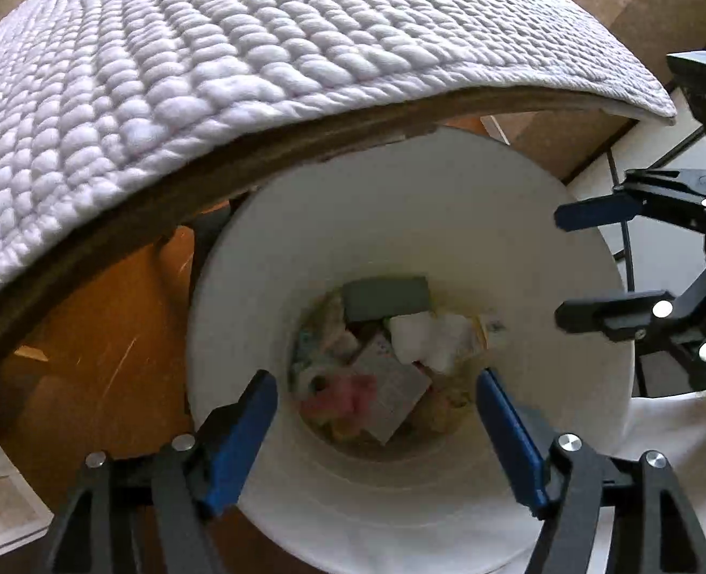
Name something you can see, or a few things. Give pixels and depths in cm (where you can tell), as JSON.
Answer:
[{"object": "white bin", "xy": [485, 526]}, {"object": "pink trash", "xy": [342, 397], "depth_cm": 23.4}, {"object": "quilted bed", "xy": [162, 79]}]

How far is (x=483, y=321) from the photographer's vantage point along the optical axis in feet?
0.87

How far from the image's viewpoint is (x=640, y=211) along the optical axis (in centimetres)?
10.7

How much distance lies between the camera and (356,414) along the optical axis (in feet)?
0.77

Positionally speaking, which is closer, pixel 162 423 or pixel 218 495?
pixel 218 495

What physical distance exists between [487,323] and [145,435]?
2.080 feet

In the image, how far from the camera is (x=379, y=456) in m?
0.23

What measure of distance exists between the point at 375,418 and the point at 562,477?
0.19 metres

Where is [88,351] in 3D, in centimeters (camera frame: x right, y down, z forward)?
(-56.0, 12.8, 52.5)

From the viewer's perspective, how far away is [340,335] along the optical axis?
9.86 inches

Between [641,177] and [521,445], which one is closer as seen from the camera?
[521,445]

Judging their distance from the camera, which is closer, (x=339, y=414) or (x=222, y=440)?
(x=222, y=440)

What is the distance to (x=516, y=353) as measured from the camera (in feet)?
0.80

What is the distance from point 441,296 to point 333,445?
6.03 inches

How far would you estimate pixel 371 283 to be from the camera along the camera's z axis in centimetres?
27.4

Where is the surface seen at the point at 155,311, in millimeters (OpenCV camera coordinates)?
(-400, 46, 582)

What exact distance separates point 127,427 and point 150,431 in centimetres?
5.5

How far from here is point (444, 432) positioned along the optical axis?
24.6 centimetres
